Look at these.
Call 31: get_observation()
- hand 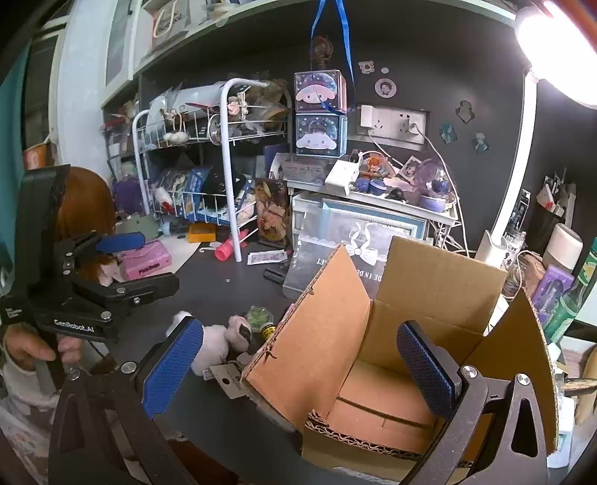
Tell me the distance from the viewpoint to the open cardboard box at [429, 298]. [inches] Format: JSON {"result_in": 8.3}
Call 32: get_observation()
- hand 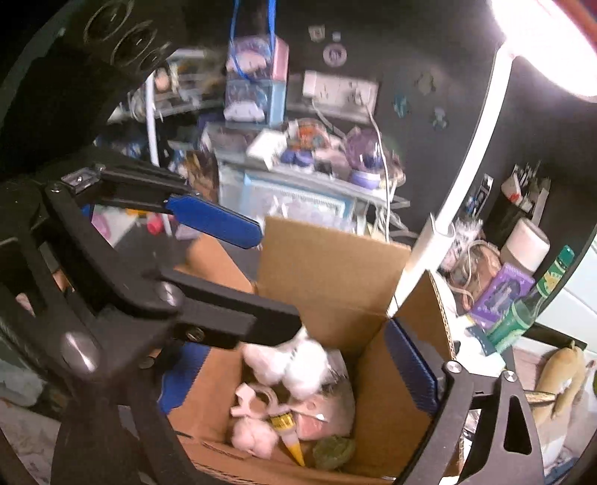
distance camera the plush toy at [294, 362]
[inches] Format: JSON {"result_in": 8.2}
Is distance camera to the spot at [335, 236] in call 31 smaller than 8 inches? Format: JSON {"result": false}
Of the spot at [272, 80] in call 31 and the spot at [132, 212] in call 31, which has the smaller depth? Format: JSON {"result": "spot at [272, 80] in call 31"}
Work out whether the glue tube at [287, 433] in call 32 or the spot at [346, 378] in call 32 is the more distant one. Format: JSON {"result": "spot at [346, 378] in call 32"}
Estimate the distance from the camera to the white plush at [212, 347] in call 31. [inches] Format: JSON {"result_in": 9.8}
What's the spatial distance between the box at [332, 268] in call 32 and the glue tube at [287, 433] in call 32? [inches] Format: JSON {"result_in": 6.8}
